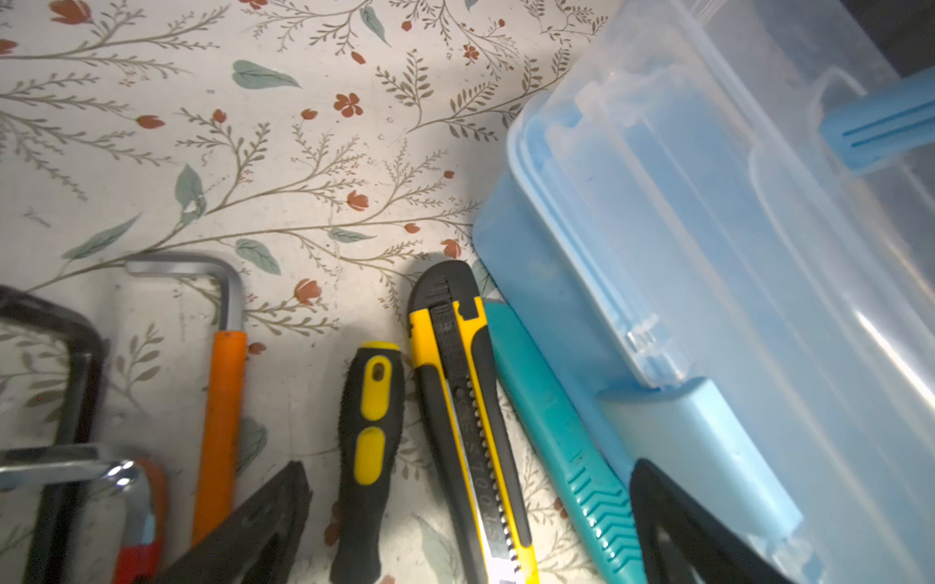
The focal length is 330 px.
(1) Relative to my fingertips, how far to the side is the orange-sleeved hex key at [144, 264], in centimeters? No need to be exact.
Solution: 13 cm to the left
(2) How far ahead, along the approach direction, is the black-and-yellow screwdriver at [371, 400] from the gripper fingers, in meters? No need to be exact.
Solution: 0.04 m
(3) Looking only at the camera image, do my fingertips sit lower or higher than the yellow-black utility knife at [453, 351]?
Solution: Lower
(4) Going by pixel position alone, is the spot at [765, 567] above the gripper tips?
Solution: No
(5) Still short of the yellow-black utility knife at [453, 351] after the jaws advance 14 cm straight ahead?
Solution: No
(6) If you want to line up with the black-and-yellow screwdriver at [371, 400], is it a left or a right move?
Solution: Left
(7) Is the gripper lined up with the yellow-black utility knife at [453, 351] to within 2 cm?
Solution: Yes
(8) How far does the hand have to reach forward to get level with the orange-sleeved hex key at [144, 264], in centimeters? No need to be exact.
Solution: 6 cm
